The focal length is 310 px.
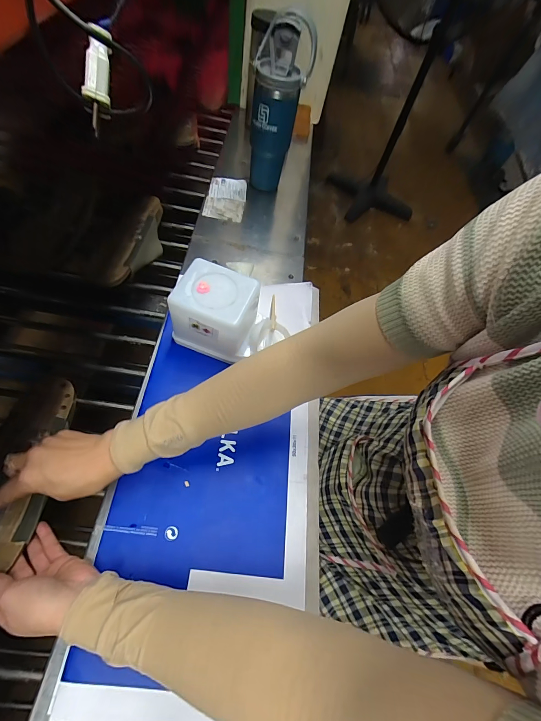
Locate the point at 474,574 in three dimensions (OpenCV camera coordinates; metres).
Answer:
(0.122, 0.130, 0.188)

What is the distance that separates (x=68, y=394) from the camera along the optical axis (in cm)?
45.8

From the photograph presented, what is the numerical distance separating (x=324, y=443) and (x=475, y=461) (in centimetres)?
31.7

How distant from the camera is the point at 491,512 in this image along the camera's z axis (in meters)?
0.204

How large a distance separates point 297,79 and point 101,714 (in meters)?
0.949

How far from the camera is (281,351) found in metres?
0.318

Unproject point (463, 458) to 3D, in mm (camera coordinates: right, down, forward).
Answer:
(141, 73, 232)

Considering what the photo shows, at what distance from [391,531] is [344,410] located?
206 millimetres

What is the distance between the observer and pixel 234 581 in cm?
35.0

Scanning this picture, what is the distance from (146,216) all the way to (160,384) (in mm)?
388

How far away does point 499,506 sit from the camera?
200 mm

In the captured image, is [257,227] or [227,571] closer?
[227,571]

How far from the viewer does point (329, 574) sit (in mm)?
412

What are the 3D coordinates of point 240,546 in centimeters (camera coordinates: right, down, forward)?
(-3.8, 23.1, 37.1)

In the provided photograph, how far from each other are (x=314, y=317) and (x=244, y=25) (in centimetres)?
91.9

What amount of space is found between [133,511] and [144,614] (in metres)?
0.132

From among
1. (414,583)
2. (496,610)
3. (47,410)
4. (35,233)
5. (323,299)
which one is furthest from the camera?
(323,299)

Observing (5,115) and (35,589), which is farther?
(5,115)

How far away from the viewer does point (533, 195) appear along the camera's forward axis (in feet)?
0.646

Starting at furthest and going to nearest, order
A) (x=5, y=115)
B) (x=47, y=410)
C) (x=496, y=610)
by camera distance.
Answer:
(x=5, y=115)
(x=47, y=410)
(x=496, y=610)

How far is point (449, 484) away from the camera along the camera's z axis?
0.217 m

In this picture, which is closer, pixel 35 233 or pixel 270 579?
pixel 270 579

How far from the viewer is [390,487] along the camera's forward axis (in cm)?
36.9
